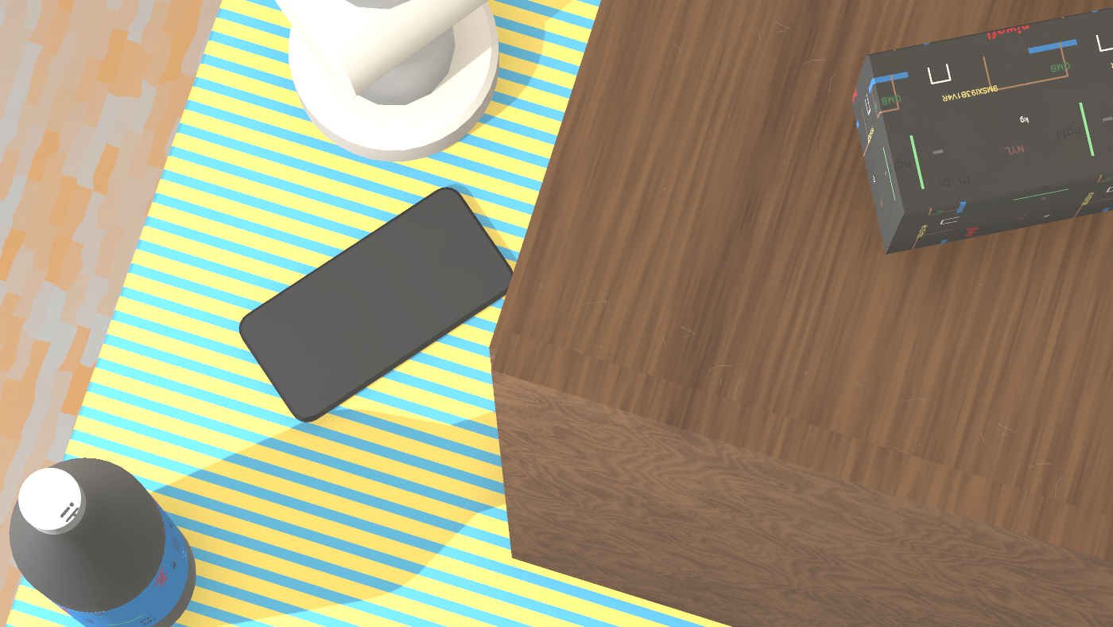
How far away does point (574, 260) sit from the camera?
132.6cm

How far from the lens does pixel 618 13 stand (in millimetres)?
1346

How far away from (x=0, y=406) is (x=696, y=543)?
1056 mm

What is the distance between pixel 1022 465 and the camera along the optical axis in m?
1.310

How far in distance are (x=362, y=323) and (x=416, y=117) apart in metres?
0.122

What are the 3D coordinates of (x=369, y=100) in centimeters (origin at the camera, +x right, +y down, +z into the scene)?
(-10.7, -12.2, 191.2)

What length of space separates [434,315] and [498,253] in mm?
52

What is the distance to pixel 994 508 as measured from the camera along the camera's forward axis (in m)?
1.306

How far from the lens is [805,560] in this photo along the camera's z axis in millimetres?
1552

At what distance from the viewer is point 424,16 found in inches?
68.94

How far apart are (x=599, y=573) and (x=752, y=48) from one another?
55.8 cm

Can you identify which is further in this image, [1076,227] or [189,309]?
[189,309]

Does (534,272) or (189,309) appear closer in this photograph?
(534,272)

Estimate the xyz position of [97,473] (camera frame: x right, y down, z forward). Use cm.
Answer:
(-23.3, 8.1, 169.4)

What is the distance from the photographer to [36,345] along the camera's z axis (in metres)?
2.553

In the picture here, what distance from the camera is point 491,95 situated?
1938 mm

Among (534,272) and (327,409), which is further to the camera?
(327,409)

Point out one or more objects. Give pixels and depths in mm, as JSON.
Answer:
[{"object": "phone", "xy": [376, 304], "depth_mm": 1916}]
